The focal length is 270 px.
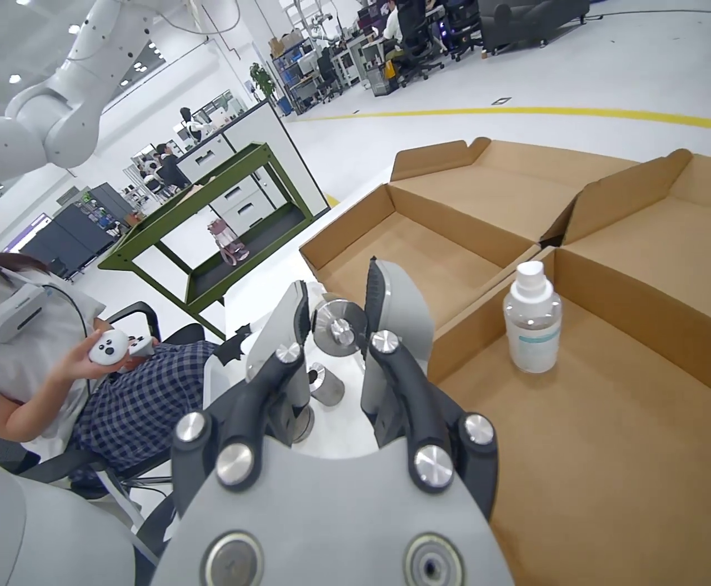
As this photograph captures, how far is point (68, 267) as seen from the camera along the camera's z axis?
13.865ft

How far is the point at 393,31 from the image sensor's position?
3.031m

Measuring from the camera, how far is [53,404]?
0.477m

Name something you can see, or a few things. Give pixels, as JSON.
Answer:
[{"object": "metal disc", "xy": [336, 327]}]

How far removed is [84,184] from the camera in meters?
4.715

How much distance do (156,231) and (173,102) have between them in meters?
5.620

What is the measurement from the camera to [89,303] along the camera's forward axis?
2.238 feet

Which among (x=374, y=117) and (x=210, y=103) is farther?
(x=210, y=103)

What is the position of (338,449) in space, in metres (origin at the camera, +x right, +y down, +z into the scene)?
(-0.002, 0.187, 0.297)

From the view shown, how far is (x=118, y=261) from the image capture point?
87.9cm

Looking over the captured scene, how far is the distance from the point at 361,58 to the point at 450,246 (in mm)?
4872

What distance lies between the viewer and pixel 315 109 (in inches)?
202.37

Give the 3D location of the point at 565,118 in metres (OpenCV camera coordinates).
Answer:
(1.366, -1.004, 1.460)

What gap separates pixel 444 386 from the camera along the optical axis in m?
0.281

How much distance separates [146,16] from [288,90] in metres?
5.633

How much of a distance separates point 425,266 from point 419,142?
2217 millimetres

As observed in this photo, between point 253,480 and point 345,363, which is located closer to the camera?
point 253,480

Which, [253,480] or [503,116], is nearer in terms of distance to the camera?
[253,480]
